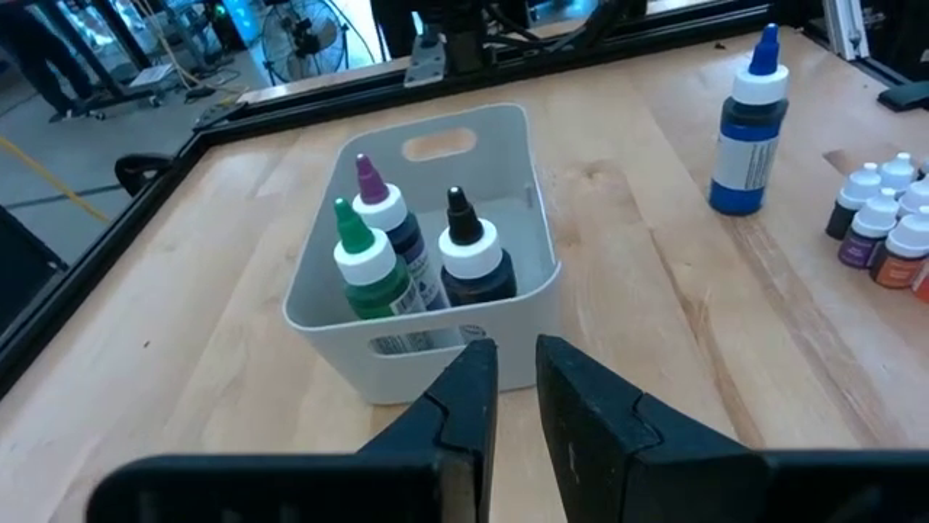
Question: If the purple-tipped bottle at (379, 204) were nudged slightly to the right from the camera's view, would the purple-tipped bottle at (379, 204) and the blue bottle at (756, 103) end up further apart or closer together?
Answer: closer together

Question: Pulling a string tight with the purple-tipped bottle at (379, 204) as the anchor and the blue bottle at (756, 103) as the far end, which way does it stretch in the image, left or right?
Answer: right

